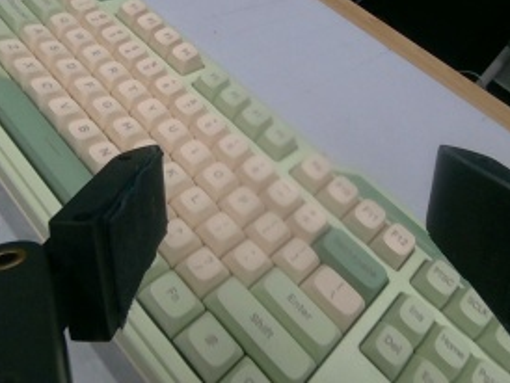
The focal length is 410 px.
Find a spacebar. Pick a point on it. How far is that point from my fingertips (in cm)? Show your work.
Where the fingertips would meet: at (297, 183), depth ≈ 11.2 cm
Spacebar: at (62, 170), depth ≈ 18.7 cm
Forward = object depth − fingertip depth = 18.7 − 11.2 = 7.5 cm
Right of the fingertips ≈ -10.3 cm
Down from the fingertips ≈ -0.2 cm
Total distance = √(forward² + right² + down²) = √(7.5² + (-10.3)² + (-0.2)²) = 12.7 cm
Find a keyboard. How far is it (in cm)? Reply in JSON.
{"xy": [302, 289], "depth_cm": 18.3}
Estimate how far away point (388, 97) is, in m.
0.367
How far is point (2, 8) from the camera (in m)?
0.250
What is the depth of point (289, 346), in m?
0.160
